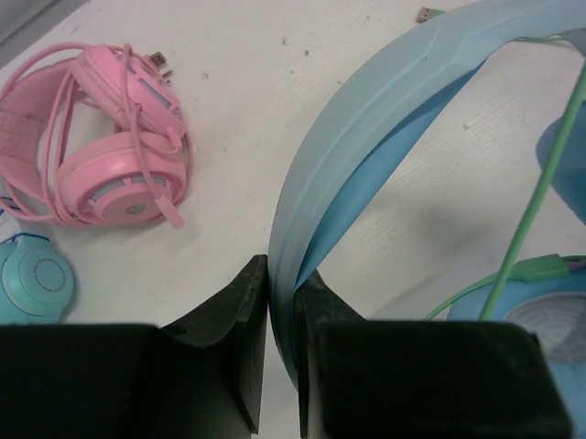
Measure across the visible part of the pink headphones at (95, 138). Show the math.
True span ≈ 14.8 cm
Endpoints: (95, 223), (96, 46)
Span in pixels = √((96 - 95)² + (223 - 46)²) = 177 px
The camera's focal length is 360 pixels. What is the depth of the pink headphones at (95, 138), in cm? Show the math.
Depth = focal length · true span / span in pixels = 360 · 14.8 / 177 = 30.1 cm
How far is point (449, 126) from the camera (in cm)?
34.2
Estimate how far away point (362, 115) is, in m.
0.100
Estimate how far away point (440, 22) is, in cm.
10.6
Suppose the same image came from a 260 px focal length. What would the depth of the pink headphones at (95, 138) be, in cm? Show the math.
Depth = focal length · true span / span in pixels = 260 · 14.8 / 177 = 21.7 cm
